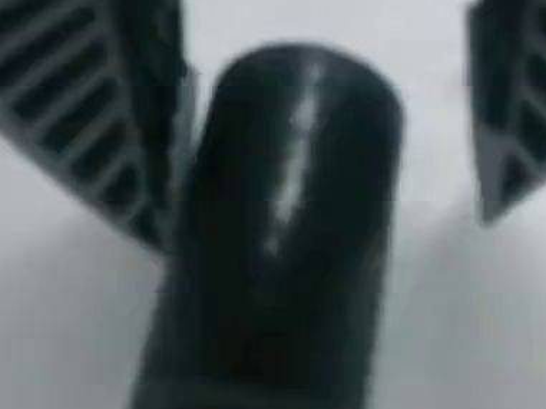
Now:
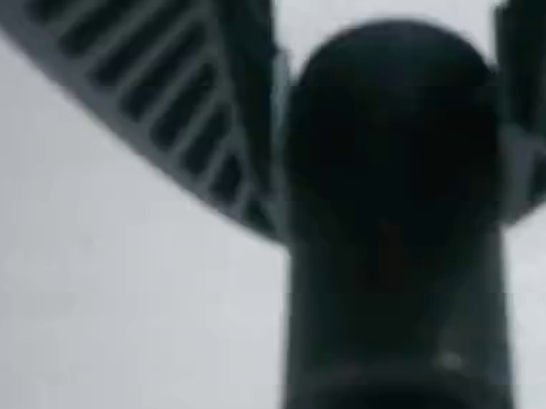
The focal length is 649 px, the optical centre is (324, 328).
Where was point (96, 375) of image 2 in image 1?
out of view
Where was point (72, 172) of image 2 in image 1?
out of view
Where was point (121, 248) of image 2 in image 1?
out of view
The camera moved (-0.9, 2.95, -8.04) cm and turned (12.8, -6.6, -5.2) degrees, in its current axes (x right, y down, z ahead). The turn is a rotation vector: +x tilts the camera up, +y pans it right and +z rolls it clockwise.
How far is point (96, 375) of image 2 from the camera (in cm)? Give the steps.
Match in image 1: out of view, so can't triangulate
Estimated depth ≈ 22.9 cm
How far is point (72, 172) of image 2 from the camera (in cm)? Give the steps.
Match in image 1: out of view, so can't triangulate
Estimated depth ≈ 21.0 cm
